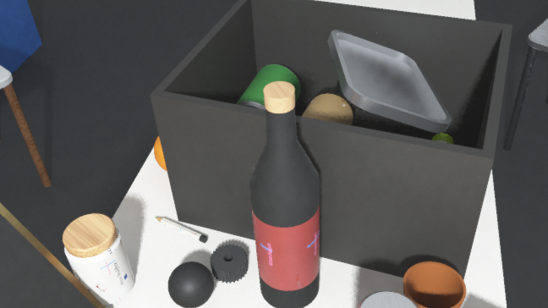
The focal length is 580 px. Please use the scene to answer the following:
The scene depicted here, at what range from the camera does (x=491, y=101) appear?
26.02 inches

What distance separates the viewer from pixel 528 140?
217.8cm

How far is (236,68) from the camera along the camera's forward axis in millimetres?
909

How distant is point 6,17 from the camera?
2.65m

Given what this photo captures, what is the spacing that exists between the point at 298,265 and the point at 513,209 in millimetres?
1461

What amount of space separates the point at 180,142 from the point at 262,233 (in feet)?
0.57

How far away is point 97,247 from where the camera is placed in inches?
26.65

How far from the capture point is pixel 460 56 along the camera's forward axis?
33.11 inches

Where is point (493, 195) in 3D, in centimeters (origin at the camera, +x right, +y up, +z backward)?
(32.5, -6.2, -85.3)

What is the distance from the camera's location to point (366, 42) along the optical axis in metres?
0.84

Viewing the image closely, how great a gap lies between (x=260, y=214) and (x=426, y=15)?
0.41m

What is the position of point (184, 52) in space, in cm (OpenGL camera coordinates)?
(-42.8, 48.5, -280.7)

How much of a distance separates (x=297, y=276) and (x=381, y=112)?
0.21m

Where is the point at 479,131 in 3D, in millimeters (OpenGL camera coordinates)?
(323, 35, -908)

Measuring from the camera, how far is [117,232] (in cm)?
71.6

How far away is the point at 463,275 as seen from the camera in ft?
2.32
